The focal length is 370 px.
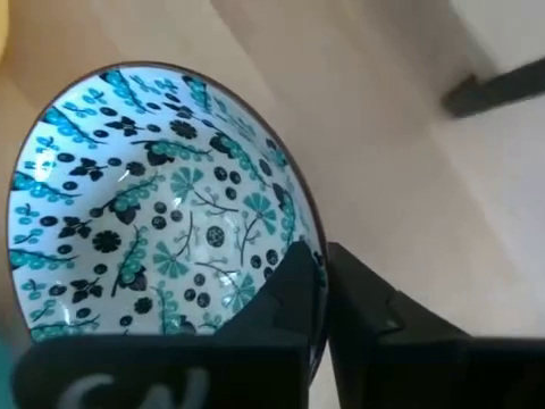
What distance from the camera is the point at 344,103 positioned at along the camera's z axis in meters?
0.179

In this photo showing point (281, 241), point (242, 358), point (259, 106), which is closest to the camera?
point (242, 358)

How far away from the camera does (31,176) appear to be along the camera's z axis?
0.138m

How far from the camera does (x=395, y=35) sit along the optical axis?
0.571 feet

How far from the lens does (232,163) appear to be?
146mm

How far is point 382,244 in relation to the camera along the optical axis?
0.580 ft

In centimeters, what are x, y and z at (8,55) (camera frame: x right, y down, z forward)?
(-13.1, -7.4, 18.4)

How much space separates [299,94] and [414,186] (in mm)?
72

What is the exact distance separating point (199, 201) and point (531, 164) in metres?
0.154

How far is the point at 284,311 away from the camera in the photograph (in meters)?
0.064

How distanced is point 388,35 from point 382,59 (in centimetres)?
1.2

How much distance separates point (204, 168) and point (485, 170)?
5.18 inches

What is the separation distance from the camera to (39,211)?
14.4cm

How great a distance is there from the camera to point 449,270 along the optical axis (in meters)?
0.174

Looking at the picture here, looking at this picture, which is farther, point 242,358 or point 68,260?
point 68,260

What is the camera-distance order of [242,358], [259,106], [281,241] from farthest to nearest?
[259,106], [281,241], [242,358]

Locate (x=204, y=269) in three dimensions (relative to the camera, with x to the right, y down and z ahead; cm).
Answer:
(-2.9, 2.8, 16.0)

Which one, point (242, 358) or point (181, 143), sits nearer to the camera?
point (242, 358)

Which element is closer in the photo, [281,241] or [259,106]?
[281,241]

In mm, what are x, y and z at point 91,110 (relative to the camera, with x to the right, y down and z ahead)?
(-65, -34, 132)

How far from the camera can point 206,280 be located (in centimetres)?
16.0

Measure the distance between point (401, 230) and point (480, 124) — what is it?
62 millimetres

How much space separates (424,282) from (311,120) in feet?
0.314
